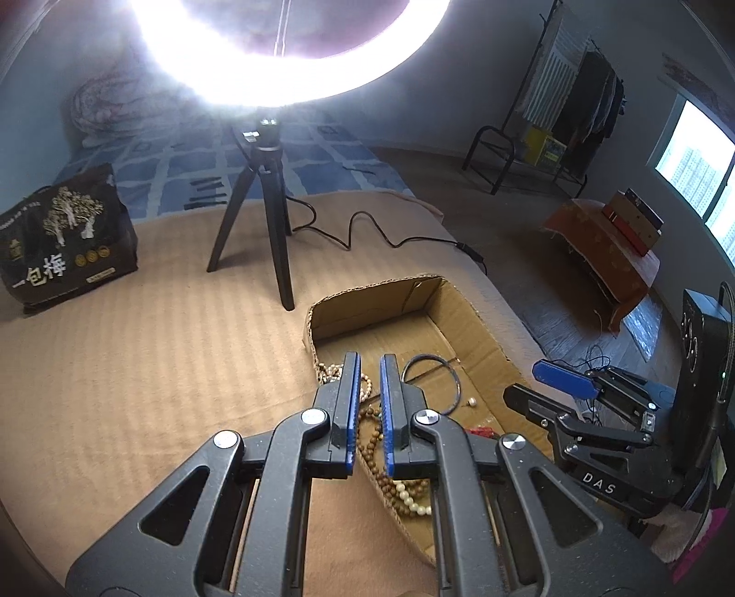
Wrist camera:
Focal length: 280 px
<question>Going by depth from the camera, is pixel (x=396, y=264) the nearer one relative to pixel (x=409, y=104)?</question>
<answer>Yes.</answer>
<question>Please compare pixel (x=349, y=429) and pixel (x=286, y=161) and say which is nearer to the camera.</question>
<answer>Pixel (x=349, y=429).</answer>
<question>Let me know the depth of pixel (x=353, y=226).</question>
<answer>0.443 meters.</answer>
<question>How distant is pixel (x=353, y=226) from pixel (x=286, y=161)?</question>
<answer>0.287 meters.</answer>
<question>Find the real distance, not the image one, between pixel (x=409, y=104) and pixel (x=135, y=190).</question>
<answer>1.605 meters.</answer>
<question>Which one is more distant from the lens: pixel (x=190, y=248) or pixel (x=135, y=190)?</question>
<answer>Pixel (x=135, y=190).</answer>
